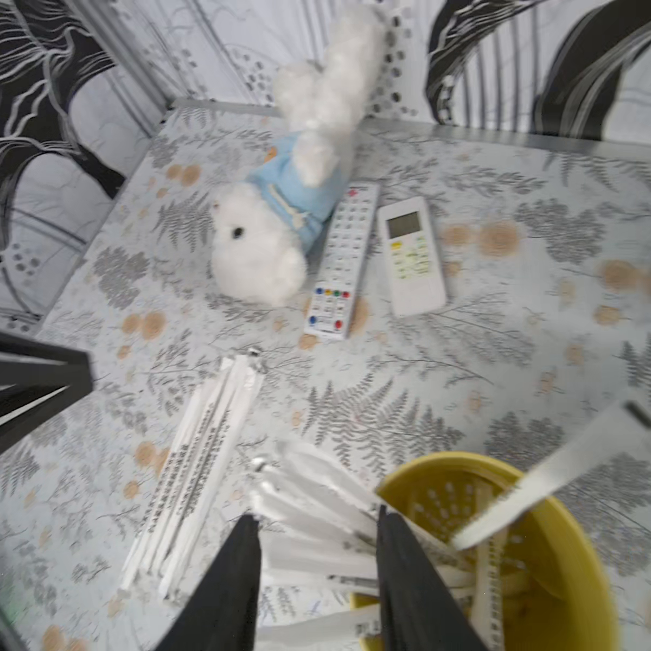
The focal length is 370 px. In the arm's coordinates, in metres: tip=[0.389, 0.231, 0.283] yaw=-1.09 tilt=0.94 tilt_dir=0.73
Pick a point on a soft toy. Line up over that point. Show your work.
Soft toy: pixel (271, 213)
Going straight down, the gripper lands at: (414, 515)
Offset right in the picture: about -0.109 m
Offset up in the picture: about 0.261 m
Picture right, in the arm's axes = (cos(yaw), sin(yaw)) = (cos(-1.09), sin(-1.09)) = (0.462, -0.887)
Picture up, in the arm's axes = (-sin(yaw), cos(yaw)) = (0.887, 0.462)
Move = offset right * picture right + offset up * picture up = -0.109 * (0.462, -0.887) + 0.261 * (0.887, 0.462) = (0.181, 0.217) m
Target = tip + move = (0.389, 0.231) + (0.181, 0.217) = (0.570, 0.448) m
Length of the move = sqrt(0.181^2 + 0.217^2) = 0.283 m
Already lined up (within 0.02 m)? 0.283 >= 0.02, so no
